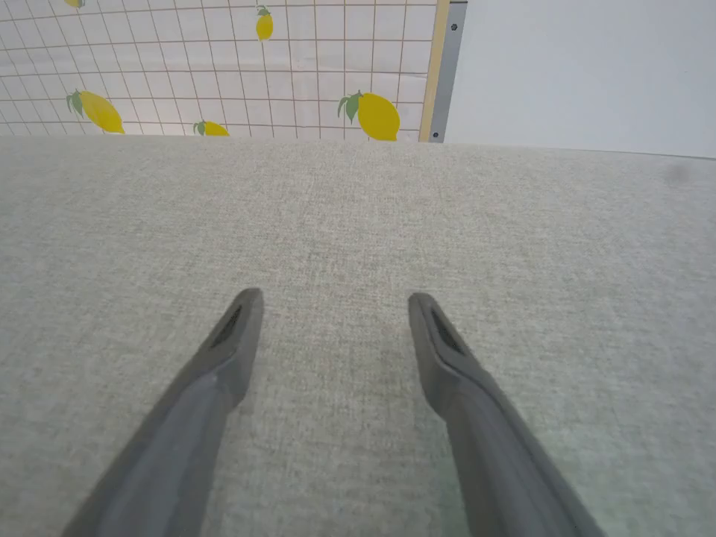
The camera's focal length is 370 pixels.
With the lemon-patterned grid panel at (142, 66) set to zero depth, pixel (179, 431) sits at -0.599 m.
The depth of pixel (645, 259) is 0.147 m.
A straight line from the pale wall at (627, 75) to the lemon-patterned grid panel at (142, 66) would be 0.985 m long.
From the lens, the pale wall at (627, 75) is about 0.799 m away.
